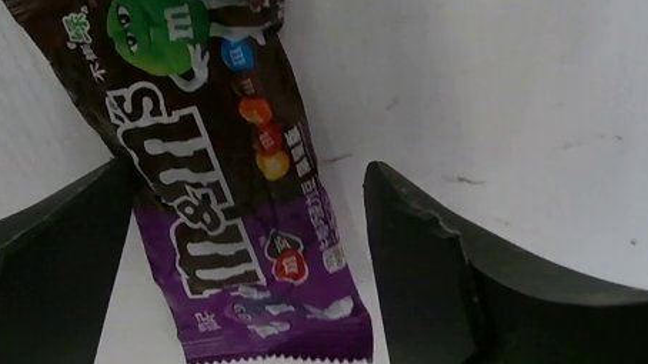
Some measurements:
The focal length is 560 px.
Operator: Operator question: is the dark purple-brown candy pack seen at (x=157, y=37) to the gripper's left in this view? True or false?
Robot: True
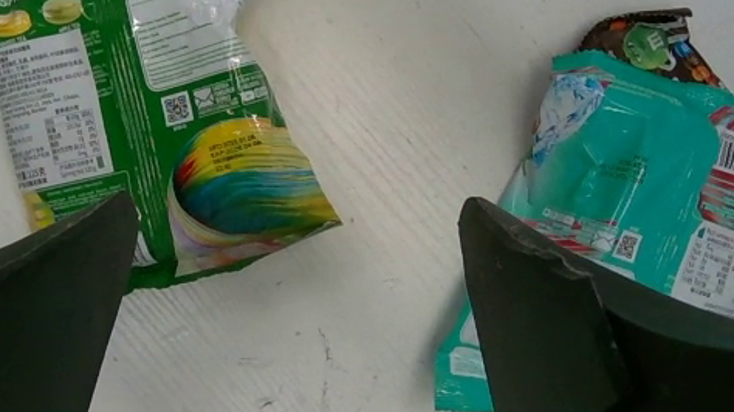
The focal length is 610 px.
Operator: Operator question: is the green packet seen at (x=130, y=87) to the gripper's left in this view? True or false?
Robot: True
